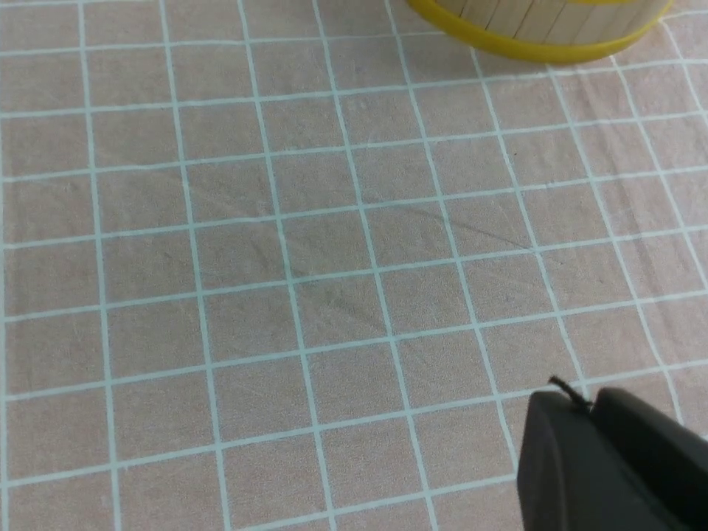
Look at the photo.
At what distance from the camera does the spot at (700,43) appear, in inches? 18.5 in.
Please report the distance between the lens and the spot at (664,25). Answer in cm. 47.0 cm.
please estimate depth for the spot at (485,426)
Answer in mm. 340 mm.
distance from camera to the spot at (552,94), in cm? 43.2 cm.
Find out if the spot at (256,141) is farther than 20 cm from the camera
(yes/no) Yes.
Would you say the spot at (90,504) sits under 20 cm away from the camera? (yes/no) No.
